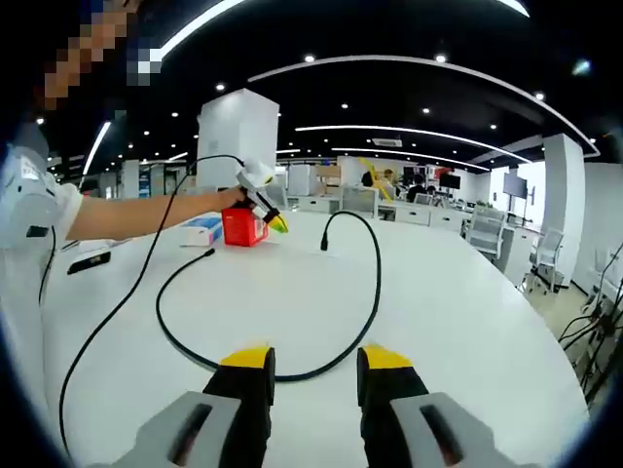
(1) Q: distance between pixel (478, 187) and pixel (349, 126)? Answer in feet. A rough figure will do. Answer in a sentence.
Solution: Measured point to point, pixel (478, 187) and pixel (349, 126) are 14 ft apart.
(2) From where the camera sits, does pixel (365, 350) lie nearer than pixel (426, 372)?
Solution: yes
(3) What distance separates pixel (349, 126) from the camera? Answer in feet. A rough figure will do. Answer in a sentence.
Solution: The camera depth at pixel (349, 126) is 15 ft.
